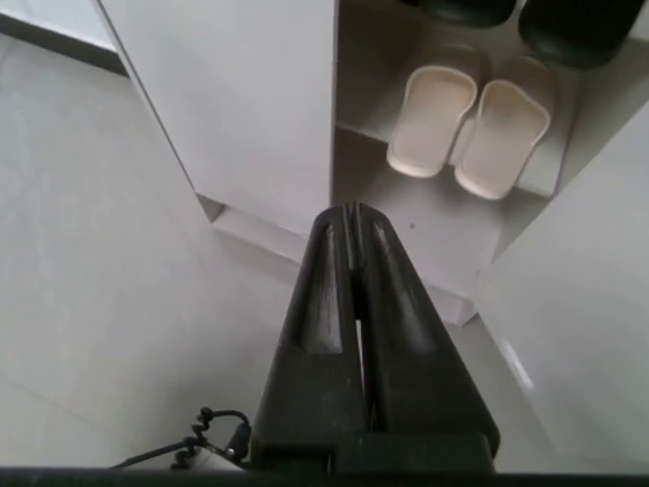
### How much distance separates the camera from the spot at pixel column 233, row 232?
1.010 meters

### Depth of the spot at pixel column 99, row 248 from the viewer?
1.012 meters

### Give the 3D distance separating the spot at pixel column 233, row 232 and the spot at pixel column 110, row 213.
0.302 meters

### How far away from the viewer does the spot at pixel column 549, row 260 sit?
0.540 meters

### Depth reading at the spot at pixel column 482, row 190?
0.571 meters

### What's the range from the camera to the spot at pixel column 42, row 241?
1.023 meters

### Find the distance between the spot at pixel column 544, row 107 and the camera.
0.603 meters

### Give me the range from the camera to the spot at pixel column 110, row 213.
1.040 meters

